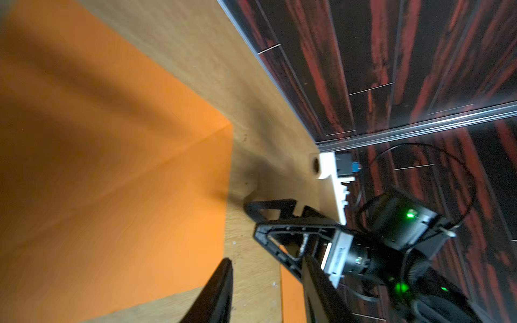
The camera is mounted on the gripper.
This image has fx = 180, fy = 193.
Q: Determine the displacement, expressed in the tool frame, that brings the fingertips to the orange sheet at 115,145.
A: 11.2 cm left; 3.8 cm up; 6.5 cm forward
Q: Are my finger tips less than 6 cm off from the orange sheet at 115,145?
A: Nope
